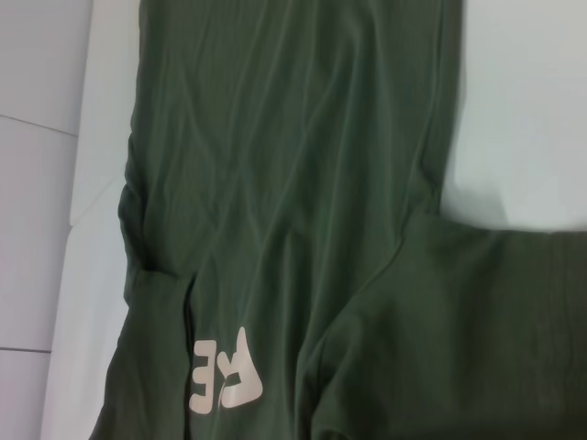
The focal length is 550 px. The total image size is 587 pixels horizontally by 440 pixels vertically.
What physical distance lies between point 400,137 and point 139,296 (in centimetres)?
32.2

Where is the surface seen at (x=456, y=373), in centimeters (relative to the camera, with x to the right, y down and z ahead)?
(6.3, 6.0, 22.4)

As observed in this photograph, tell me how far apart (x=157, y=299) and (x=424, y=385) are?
12.32 inches

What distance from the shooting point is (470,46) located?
0.264 metres

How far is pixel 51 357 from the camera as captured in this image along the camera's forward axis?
0.862 metres

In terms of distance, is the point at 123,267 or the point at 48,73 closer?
the point at 123,267

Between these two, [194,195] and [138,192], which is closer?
[194,195]

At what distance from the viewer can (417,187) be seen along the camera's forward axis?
0.264 meters

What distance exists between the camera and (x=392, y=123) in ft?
0.961

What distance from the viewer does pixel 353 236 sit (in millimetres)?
295

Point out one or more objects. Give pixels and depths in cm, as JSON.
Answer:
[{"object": "letters", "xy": [227, 371], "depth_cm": 38.8}]

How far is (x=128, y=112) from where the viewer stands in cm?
75.0

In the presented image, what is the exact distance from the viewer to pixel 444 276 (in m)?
0.236

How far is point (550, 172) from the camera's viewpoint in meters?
0.217

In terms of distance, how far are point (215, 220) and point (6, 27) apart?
0.802 meters

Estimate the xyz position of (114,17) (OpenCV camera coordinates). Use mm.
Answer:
(-306, -340, 929)

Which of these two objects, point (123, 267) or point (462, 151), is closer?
point (462, 151)
